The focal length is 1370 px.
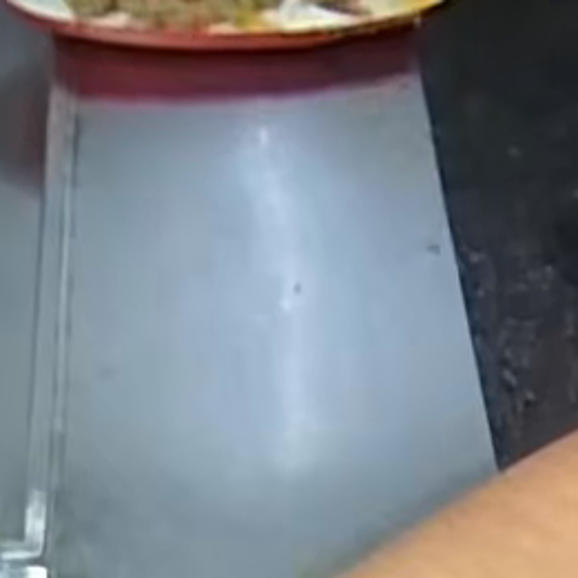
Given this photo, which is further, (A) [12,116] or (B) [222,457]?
(A) [12,116]

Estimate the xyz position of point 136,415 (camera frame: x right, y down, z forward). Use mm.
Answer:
(-89, 73, 795)

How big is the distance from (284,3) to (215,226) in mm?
189

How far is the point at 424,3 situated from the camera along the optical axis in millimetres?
981

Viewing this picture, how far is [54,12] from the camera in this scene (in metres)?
0.94

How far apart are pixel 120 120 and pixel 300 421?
0.746ft

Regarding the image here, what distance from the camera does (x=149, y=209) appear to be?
848mm

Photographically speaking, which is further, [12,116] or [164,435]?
[12,116]

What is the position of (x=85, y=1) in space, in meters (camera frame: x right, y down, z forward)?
(-0.140, -0.198, 0.952)

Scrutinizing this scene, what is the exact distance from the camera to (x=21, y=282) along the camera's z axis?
3.173 feet

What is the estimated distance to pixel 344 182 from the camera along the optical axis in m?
0.89

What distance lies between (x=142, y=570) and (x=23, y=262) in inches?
12.09

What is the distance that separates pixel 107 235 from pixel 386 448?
0.700 ft

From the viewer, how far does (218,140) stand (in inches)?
35.12

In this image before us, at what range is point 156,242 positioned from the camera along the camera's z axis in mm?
839

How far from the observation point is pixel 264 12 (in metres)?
0.95

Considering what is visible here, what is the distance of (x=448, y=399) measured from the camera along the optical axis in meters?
0.86

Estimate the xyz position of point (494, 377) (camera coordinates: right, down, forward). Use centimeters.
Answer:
(25.6, 11.0, 169.8)

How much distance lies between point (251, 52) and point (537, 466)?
583mm

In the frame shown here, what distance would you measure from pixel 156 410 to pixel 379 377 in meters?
0.14
